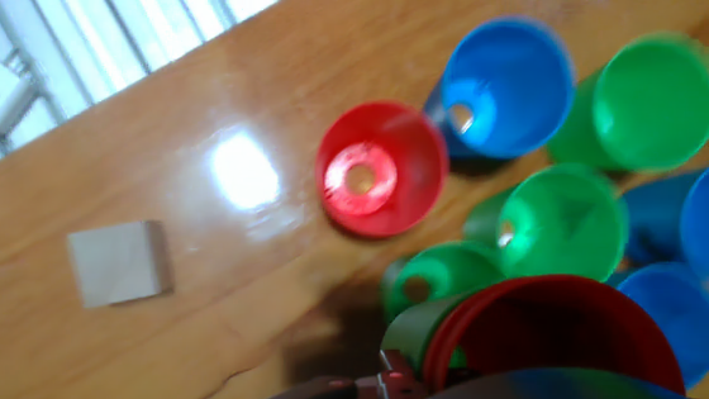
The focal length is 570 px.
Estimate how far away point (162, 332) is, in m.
0.416
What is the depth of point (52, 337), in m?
0.411
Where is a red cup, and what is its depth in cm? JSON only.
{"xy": [384, 138], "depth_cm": 39.6}
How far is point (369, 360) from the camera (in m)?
0.425
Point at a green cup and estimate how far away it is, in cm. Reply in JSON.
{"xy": [552, 222], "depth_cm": 40.9}
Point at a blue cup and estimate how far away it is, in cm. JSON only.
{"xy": [508, 77], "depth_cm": 39.1}
